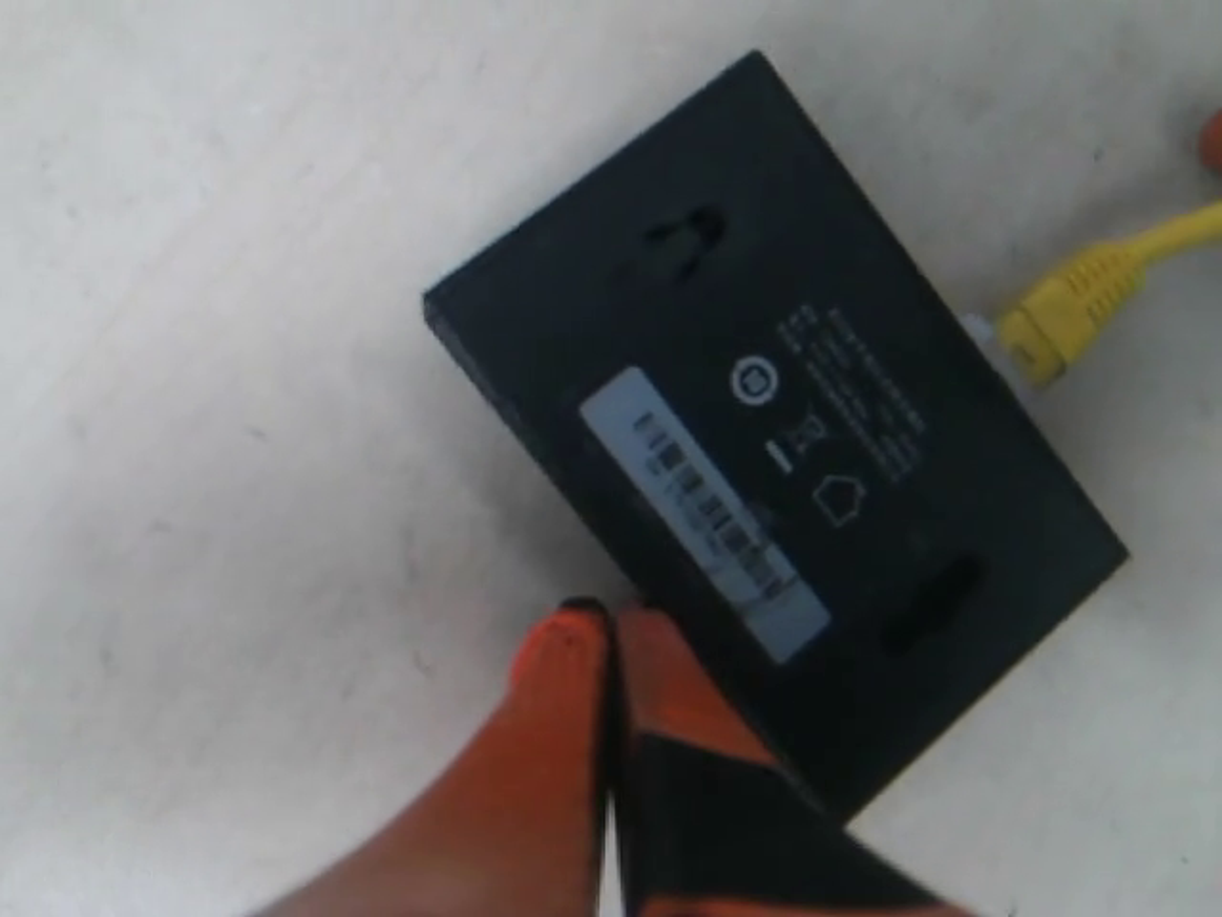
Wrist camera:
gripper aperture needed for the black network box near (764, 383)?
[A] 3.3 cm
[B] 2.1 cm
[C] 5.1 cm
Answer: [C] 5.1 cm
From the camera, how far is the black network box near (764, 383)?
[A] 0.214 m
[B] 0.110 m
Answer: [B] 0.110 m
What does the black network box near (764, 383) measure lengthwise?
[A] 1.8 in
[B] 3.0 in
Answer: [B] 3.0 in
